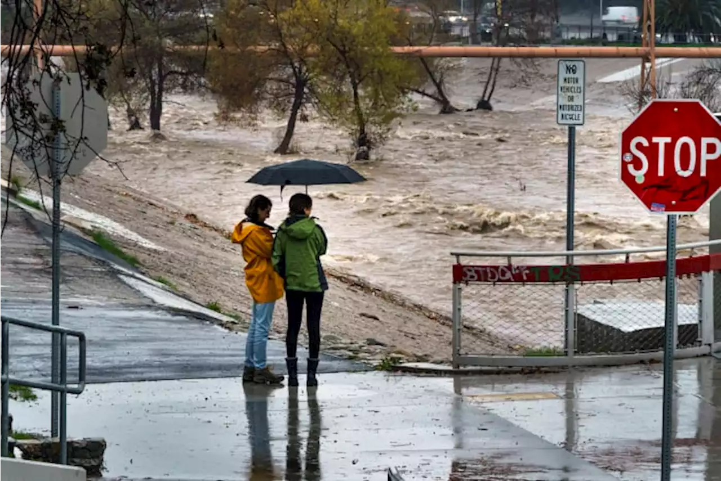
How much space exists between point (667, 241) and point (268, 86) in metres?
58.9

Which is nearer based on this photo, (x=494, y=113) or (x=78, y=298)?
(x=78, y=298)

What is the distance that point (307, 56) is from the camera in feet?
208

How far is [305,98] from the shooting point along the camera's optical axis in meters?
65.1

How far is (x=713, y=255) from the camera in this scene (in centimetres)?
1366

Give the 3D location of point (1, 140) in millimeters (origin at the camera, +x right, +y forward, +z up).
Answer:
(-10472, 43625, 2912)

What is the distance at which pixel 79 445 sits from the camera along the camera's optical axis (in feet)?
31.2

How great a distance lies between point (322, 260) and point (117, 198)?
5432 millimetres

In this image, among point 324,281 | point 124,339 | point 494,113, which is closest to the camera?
point 324,281

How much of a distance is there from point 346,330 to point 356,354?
13.2ft

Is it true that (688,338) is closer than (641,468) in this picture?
No

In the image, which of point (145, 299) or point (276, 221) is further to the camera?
point (276, 221)

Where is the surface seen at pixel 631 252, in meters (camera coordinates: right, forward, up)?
(2.39, 13.16, -0.10)

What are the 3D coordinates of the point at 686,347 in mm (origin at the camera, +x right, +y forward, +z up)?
(3010, 13797, -994)

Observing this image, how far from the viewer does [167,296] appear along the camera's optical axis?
18844mm

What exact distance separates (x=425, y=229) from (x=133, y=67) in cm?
3197

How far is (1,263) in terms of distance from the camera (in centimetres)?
1991

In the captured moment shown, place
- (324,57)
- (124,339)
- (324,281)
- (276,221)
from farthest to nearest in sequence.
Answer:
1. (324,57)
2. (276,221)
3. (124,339)
4. (324,281)

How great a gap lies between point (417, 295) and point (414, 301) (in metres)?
1.77

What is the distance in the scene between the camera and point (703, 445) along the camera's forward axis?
10.3m

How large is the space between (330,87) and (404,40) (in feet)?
38.6

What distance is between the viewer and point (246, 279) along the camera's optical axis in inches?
503

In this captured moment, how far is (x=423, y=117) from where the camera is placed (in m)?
72.9
